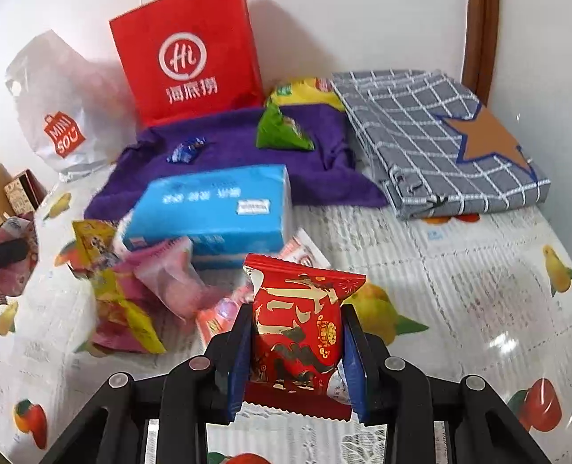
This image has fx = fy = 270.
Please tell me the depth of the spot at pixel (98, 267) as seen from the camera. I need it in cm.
20.5cm
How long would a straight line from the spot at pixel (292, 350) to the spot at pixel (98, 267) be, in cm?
20.7cm
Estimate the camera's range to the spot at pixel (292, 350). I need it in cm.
9.2cm
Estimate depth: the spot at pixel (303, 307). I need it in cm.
9.9cm
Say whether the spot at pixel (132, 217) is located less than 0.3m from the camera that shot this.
yes
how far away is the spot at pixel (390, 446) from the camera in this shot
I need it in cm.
4.6cm
